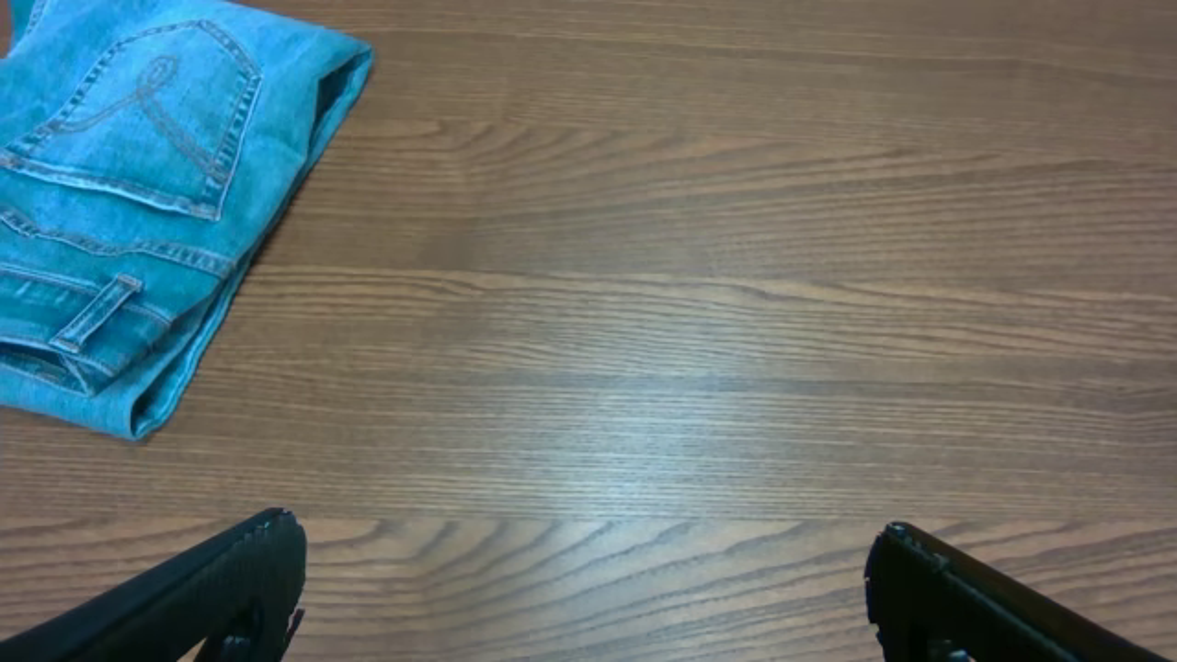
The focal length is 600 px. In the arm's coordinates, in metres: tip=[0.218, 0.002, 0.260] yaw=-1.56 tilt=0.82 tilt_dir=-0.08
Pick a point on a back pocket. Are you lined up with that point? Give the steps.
Back pocket: at (140, 138)
Going straight down, the gripper lands at: (542, 553)
Offset right in the image ≈ -0.255 m
Offset up in the image ≈ 0.234 m
Image right, in the arm's axes = (cos(yaw), sin(yaw)) = (cos(-1.56), sin(-1.56)) = (0.011, -1.000)
Image up, in the arm's axes = (-sin(yaw), cos(yaw)) = (1.000, 0.011)
Move = offset right × image right + offset up × image up = -0.255 × (0.011, -1.000) + 0.234 × (1.000, 0.011) = (0.231, 0.258) m
New position = tip + move = (0.218, 0.002) + (0.231, 0.258) = (0.449, 0.260) m
Distance to move = √(0.231² + 0.258²) = 0.346 m
Lined up (within 0.02 m)? 0.346 ≥ 0.02, so no
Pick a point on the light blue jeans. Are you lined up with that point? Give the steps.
Light blue jeans: at (177, 100)
Going straight down, the gripper lands at: (542, 553)
Offset right in the image ≈ -0.239 m
Offset up in the image ≈ 0.263 m
Image right, in the arm's axes = (cos(yaw), sin(yaw)) = (cos(-1.56), sin(-1.56)) = (0.011, -1.000)
Image up, in the arm's axes = (-sin(yaw), cos(yaw)) = (1.000, 0.011)
Move = offset right × image right + offset up × image up = -0.239 × (0.011, -1.000) + 0.263 × (1.000, 0.011) = (0.260, 0.242) m
New position = tip + move = (0.218, 0.002) + (0.260, 0.242) = (0.478, 0.244) m
Distance to move = √(0.260² + 0.242²) = 0.355 m
Lined up (within 0.02 m)? 0.355 ≥ 0.02, so no
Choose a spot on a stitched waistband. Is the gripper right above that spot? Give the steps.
Stitched waistband: at (79, 330)
Going straight down, the gripper lands at: (542, 553)
Offset right in the image ≈ -0.242 m
Offset up in the image ≈ 0.104 m
Image right, in the arm's axes = (cos(yaw), sin(yaw)) = (cos(-1.56), sin(-1.56)) = (0.011, -1.000)
Image up, in the arm's axes = (-sin(yaw), cos(yaw)) = (1.000, 0.011)
Move = offset right × image right + offset up × image up = -0.242 × (0.011, -1.000) + 0.104 × (1.000, 0.011) = (0.101, 0.243) m
New position = tip + move = (0.218, 0.002) + (0.101, 0.243) = (0.319, 0.245) m
Distance to move = √(0.101² + 0.243²) = 0.263 m
Lined up (within 0.02 m)? 0.263 ≥ 0.02, so no
